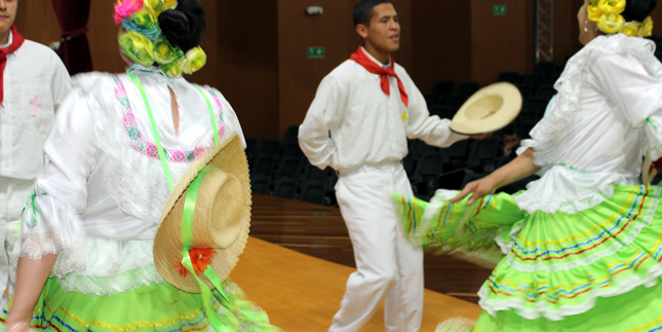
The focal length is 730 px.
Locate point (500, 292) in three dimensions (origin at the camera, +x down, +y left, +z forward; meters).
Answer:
(0.37, -0.49, 2.14)

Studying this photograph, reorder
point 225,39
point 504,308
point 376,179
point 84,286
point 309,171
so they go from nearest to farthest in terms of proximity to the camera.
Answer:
point 84,286 → point 504,308 → point 376,179 → point 309,171 → point 225,39

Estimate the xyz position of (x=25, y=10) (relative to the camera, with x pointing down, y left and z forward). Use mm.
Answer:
(-1819, 3589, 8407)

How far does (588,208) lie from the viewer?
219cm

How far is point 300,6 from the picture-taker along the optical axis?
32.6 feet

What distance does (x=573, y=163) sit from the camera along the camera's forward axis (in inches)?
91.5

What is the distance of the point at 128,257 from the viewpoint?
1464 millimetres

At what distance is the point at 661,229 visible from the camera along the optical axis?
6.89 feet

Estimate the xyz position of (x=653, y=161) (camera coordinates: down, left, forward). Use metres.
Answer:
(-0.01, -1.03, 2.37)

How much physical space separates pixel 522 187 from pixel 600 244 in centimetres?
409

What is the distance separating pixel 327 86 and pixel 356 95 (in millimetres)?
135

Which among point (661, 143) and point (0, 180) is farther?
point (0, 180)

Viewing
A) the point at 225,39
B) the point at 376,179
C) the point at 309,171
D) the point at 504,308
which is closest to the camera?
the point at 504,308

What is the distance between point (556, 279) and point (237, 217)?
1043 millimetres

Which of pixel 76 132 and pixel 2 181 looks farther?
pixel 2 181

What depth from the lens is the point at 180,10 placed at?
61.5 inches

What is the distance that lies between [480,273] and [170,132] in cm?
342

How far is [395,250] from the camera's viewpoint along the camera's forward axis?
3.23 meters

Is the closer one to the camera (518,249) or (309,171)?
(518,249)

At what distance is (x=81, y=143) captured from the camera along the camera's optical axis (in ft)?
4.60

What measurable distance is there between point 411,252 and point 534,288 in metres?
1.18

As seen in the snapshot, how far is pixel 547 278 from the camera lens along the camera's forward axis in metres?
2.10

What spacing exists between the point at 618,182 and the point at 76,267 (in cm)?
162
